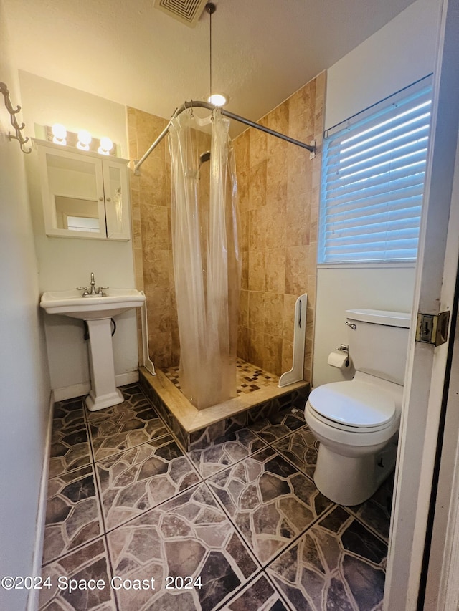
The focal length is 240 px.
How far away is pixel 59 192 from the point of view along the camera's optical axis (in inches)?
76.0

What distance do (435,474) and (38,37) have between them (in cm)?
273

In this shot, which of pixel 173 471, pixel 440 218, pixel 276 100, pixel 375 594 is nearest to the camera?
pixel 440 218

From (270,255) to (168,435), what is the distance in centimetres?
169

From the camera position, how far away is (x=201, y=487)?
126 cm

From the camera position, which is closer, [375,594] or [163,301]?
[375,594]

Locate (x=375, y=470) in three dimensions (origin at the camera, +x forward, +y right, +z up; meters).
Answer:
(1.30, 0.78, -0.88)

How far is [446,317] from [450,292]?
0.05 m

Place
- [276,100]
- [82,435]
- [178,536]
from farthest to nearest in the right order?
[276,100] → [82,435] → [178,536]

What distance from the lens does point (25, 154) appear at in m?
1.76

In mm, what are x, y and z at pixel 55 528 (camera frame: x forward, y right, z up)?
(1062, -761, -976)

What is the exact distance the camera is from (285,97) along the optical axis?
6.51 ft

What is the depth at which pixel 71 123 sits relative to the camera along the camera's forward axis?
6.44 ft

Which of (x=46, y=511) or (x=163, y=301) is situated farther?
(x=163, y=301)

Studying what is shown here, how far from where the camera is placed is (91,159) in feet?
6.57

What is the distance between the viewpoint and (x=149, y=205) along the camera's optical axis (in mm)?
2299

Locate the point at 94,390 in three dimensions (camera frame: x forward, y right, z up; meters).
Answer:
(2.05, -1.14, -0.72)

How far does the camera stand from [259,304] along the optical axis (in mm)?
2439

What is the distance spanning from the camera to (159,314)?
8.04ft

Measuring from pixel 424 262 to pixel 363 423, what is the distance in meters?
0.82

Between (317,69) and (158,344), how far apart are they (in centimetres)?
257

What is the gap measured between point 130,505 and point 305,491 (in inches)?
34.2

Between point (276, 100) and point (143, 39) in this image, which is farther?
point (276, 100)
